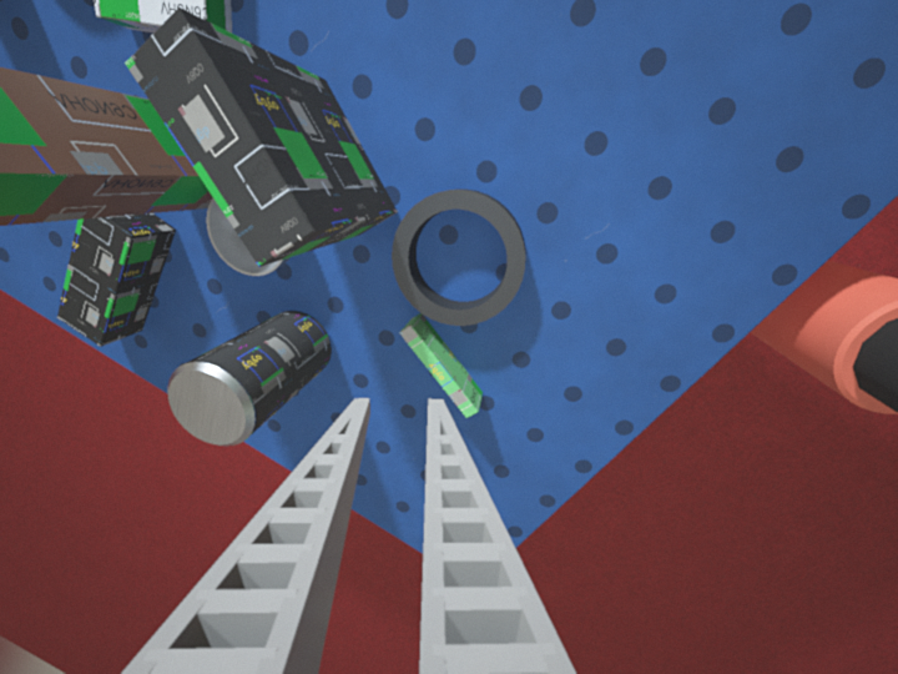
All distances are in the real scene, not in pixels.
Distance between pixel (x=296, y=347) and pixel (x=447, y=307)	127 mm
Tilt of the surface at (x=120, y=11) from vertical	89°
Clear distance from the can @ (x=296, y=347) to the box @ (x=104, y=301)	115 mm
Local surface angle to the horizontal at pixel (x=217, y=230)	84°
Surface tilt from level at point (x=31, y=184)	90°
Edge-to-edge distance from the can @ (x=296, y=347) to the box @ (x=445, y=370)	81 mm
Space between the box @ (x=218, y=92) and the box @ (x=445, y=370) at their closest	81 mm
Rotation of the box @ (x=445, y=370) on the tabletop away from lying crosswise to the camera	53°
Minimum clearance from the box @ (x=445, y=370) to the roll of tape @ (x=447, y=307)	9 mm
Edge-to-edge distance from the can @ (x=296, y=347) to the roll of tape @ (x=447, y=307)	93 mm
